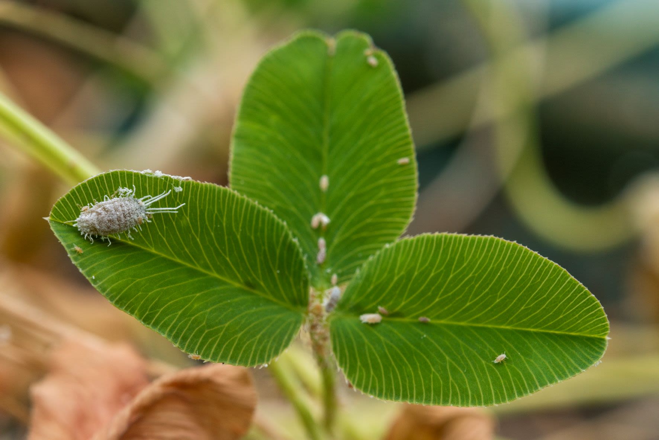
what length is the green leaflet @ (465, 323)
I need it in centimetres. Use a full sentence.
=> Judging from the image, the green leaflet @ (465, 323) is about 1.5 cm long.
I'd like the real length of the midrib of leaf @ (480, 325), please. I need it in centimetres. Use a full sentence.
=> The longest measurement of the midrib of leaf @ (480, 325) is around 1.5 cm.
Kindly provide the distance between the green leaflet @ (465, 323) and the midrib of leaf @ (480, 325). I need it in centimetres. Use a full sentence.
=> From the green leaflet @ (465, 323) to the midrib of leaf @ (480, 325) it is 0.1 cm.
